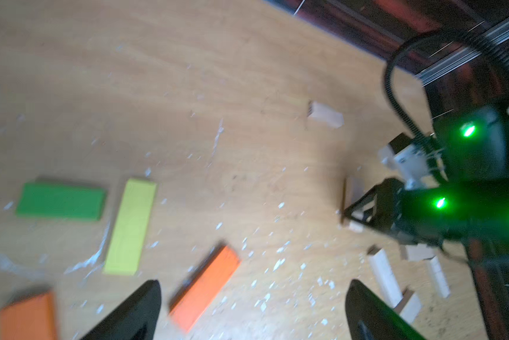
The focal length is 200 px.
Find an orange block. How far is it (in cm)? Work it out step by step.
Pixel: (204, 290)
Edges: (194, 279), (215, 296)
Size in the image = √((215 − 194)² + (296 − 279)²) = 27 px
True size ≈ 3.1 cm
Distance from the camera = focal length × true size ÷ size in the image = 200 × 3.1 ÷ 27 = 23.0 cm
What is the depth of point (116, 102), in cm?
24.4
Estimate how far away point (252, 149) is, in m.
0.313
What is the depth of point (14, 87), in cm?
20.6
